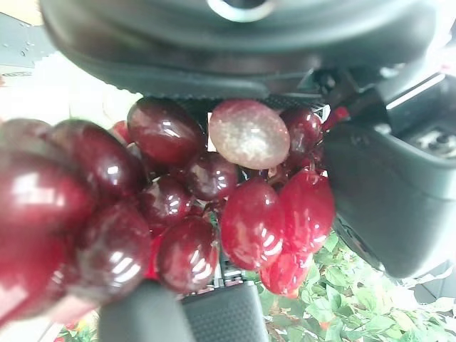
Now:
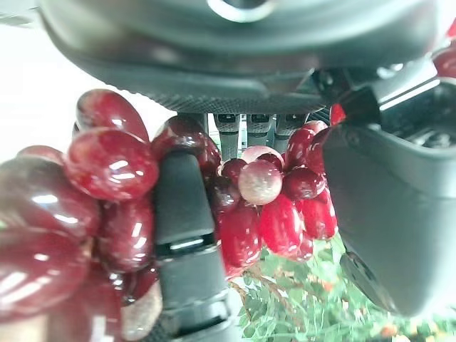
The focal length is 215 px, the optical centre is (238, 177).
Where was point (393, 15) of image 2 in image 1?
on the gripper
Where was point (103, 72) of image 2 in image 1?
on the gripper
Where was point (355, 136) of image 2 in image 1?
on the gripper
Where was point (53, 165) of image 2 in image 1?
moved
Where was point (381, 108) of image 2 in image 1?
moved
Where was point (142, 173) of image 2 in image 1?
moved
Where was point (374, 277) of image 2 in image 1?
on the gripper
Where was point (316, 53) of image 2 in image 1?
on the gripper
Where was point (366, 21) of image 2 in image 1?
on the gripper
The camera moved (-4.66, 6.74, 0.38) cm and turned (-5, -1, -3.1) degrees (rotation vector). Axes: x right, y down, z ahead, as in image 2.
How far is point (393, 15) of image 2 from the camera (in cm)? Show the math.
In image 1: it moves with the camera, so can't triangulate
Depth by eye ~ 4.2 cm
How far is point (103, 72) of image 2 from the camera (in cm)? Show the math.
In image 1: it moves with the camera, so can't triangulate
Depth by eye ~ 5.2 cm
